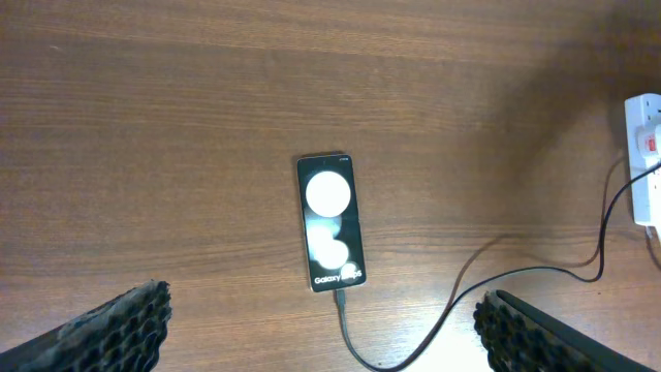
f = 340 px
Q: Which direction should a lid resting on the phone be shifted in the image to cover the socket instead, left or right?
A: right
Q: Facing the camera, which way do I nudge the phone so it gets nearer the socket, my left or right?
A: left
